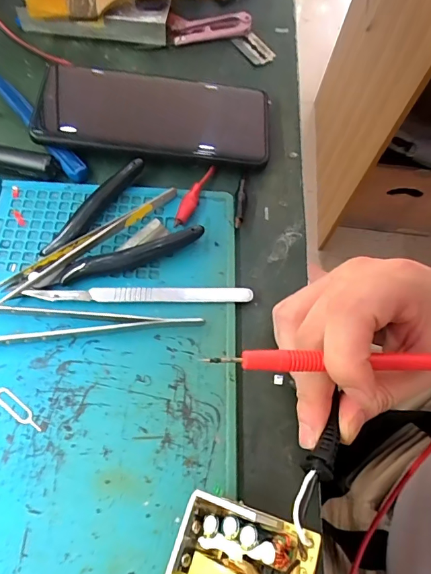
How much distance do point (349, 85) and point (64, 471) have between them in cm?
105.8

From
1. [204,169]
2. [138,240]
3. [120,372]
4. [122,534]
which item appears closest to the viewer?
[122,534]

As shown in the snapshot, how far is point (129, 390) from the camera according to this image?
0.755 ft

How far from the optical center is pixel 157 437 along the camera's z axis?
0.22 metres

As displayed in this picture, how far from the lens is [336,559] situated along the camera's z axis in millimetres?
410

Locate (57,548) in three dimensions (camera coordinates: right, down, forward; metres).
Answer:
(-0.076, 0.125, 0.195)

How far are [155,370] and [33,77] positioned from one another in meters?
0.26

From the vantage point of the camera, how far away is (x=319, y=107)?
3.551ft

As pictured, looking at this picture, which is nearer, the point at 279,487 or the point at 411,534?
the point at 279,487

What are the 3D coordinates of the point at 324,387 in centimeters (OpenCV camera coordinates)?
(5.1, 4.7, 19.7)

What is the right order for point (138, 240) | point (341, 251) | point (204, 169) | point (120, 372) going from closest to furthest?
point (120, 372) < point (138, 240) < point (204, 169) < point (341, 251)

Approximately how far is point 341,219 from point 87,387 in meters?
1.07

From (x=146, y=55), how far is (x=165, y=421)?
301 mm

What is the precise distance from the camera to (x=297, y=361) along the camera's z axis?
0.19 meters

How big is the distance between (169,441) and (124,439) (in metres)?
0.02

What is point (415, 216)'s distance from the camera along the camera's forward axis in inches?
45.46

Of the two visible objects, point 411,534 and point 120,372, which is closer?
point 120,372

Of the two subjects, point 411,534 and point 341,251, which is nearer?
point 411,534

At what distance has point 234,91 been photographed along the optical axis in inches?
12.90

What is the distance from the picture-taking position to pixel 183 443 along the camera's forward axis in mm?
221

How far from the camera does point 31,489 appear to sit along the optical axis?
8.04 inches

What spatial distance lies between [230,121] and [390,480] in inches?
14.26

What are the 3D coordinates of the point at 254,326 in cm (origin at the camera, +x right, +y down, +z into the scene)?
(2.3, 2.4, 25.5)
